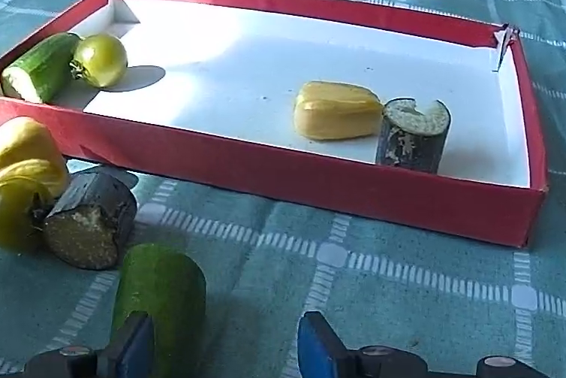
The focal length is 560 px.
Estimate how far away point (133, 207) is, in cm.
24.8
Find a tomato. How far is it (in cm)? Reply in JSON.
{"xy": [100, 57], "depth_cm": 33.7}
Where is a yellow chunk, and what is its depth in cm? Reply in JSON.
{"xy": [329, 111], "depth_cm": 29.4}
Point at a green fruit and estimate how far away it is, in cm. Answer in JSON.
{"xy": [41, 71], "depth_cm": 32.2}
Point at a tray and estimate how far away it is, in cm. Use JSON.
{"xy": [221, 61], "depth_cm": 37.8}
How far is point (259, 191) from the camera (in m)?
0.272
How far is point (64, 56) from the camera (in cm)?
34.2
